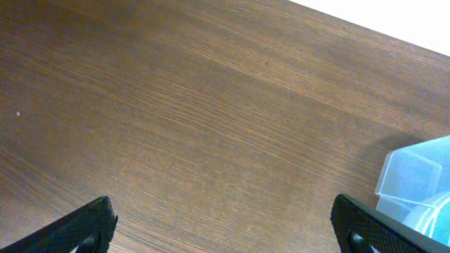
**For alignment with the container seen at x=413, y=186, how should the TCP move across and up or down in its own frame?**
25.4cm right, 13.5cm down

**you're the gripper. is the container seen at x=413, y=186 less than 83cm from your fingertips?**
Yep

